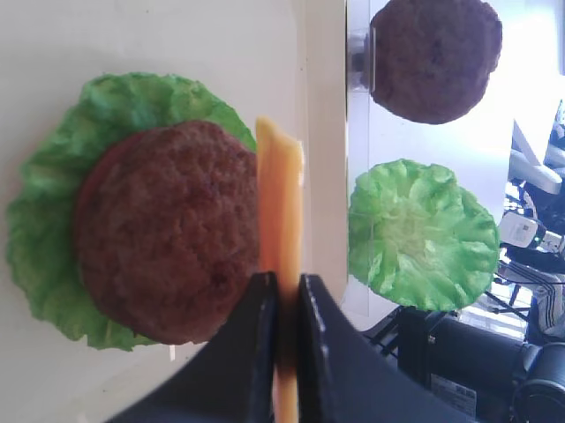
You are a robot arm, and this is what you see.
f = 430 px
Which sits closer to the camera, the surface at column 475, row 263 or the surface at column 192, row 172, in this frame?

The surface at column 192, row 172

Which sits closer to the camera, the surface at column 508, row 53 or the surface at column 41, row 123, in this frame?

The surface at column 41, row 123

Which sits closer to the camera, the surface at column 418, row 121 or the surface at column 514, row 163, in this frame?

The surface at column 418, row 121

Tell me the distance from the viewpoint to the surface at column 429, row 278.

Roughly 32.3 centimetres

So how far is the surface at column 41, row 123 from the surface at column 514, row 163?

Roughly 123.7 centimetres

